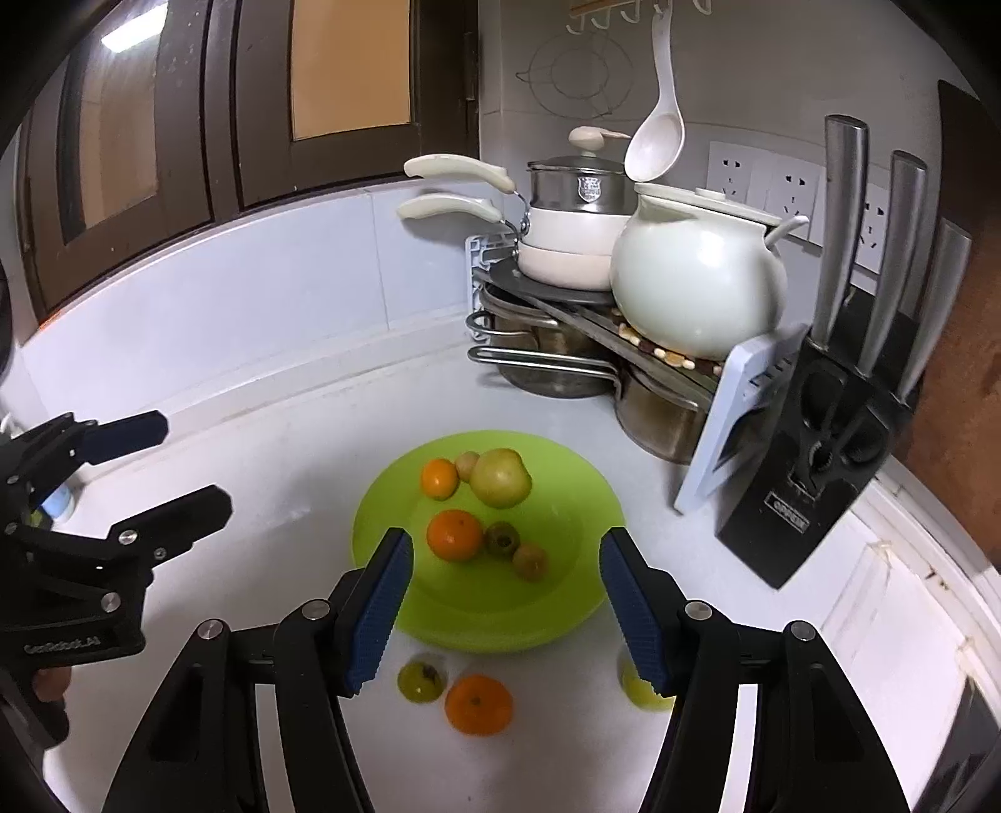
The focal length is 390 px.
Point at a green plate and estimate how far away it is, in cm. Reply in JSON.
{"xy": [474, 605], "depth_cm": 25.2}
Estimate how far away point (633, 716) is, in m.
0.19
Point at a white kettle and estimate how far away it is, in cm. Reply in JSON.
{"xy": [696, 266], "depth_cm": 22.3}
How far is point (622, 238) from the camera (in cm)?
27.4
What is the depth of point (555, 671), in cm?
21.9
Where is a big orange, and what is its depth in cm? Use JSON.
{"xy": [453, 531], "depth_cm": 26.8}
